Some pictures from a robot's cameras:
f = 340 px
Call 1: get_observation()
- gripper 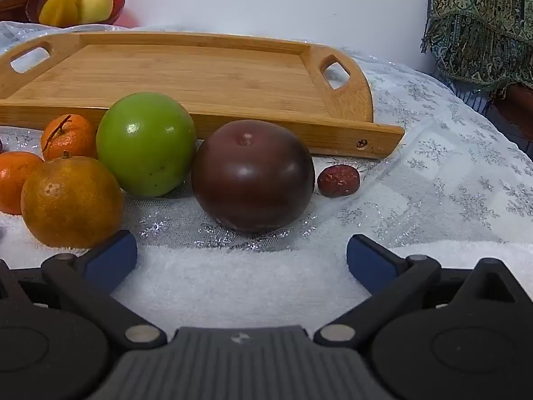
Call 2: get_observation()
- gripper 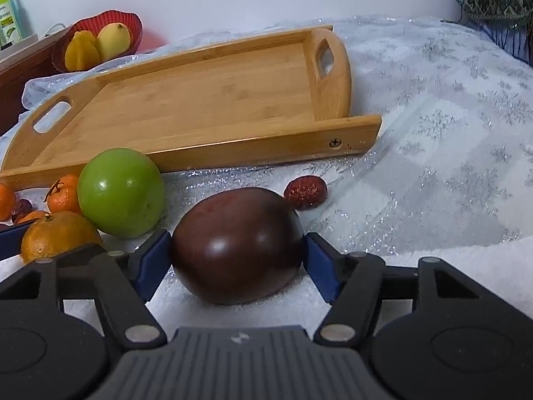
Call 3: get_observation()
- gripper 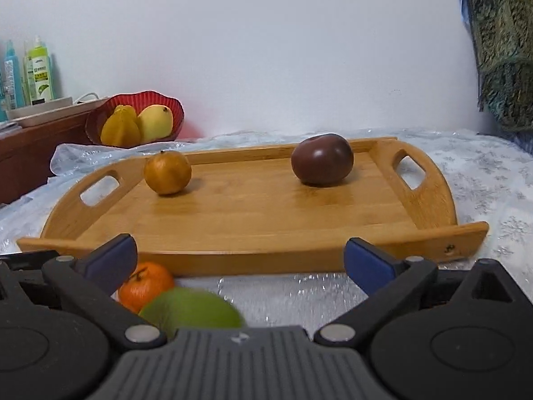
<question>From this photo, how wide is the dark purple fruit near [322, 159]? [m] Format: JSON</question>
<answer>{"value_m": 0.065}</answer>
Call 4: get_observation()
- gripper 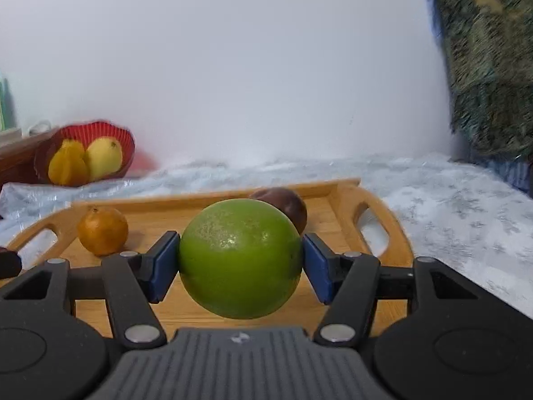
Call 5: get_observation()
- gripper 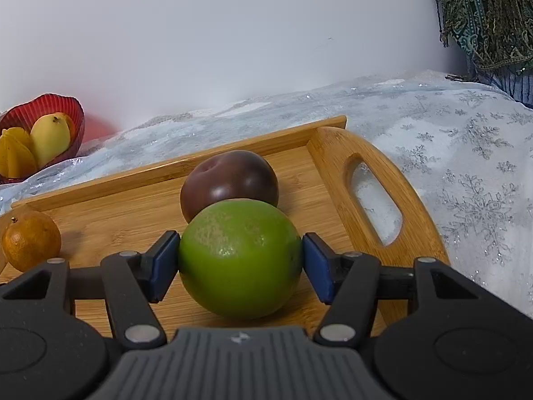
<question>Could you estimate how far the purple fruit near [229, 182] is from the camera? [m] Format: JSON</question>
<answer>{"value_m": 0.199}</answer>
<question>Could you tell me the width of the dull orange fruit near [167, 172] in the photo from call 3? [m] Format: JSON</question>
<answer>{"value_m": 0.053}</answer>
